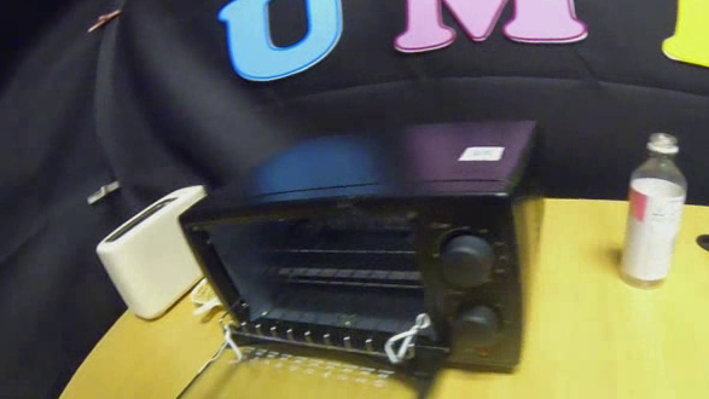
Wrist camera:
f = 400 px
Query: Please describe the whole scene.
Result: A black toaster oven with its door open sits on a light wooden table, with a white toaster on its left and a bottle with a pale label on its right. Behind the table hangs dark fabric decorated with large colourful letters.
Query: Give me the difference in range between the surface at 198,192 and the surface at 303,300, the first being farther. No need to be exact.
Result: 22 centimetres.
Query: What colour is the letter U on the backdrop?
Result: Light blue
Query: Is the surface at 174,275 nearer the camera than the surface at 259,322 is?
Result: No.
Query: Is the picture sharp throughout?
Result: No, the picture is somewhat blurry, with parts of it smeared.
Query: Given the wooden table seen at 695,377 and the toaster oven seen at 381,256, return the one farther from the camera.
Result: The toaster oven.
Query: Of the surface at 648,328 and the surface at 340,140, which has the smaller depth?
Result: The surface at 648,328.
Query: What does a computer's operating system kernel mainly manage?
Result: Hardware resources and running processes
